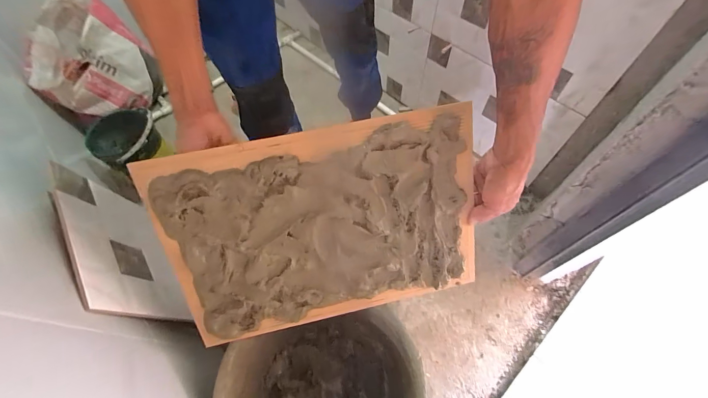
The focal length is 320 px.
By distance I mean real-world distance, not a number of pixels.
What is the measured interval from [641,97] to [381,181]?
0.59 metres

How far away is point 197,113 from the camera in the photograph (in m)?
0.41

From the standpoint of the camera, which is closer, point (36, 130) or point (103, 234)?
point (103, 234)

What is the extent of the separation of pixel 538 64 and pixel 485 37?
542 millimetres

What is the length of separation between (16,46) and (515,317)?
1.74 metres

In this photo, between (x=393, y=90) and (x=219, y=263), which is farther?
(x=393, y=90)

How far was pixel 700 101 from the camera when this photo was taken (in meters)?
0.40

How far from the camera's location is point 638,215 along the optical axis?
511 millimetres

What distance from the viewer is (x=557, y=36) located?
0.29 metres

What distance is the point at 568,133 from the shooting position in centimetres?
78.3

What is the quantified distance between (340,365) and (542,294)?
0.57 meters

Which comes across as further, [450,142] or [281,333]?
[281,333]

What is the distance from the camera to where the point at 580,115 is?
72.8 centimetres

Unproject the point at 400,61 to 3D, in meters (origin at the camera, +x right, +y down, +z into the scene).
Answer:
(0.154, -0.460, 1.052)

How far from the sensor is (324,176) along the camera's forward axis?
0.43 meters

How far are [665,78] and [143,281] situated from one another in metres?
1.00

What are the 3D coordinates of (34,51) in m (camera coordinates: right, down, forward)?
(-1.027, -0.474, 1.013)

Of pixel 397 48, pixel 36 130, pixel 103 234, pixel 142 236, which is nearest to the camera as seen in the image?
pixel 103 234

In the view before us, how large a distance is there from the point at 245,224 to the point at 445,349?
61.8 centimetres

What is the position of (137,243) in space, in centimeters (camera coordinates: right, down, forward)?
(-43.1, 8.8, 62.9)

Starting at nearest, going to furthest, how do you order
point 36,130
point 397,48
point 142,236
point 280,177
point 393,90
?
1. point 280,177
2. point 142,236
3. point 36,130
4. point 397,48
5. point 393,90

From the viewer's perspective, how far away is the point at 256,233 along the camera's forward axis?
1.430 ft

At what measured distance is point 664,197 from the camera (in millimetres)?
465
